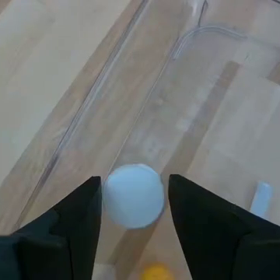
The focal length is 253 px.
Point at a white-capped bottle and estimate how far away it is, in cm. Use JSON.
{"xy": [133, 195], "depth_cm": 10.1}
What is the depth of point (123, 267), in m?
0.159
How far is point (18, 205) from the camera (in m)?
0.173
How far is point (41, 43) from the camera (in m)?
0.197
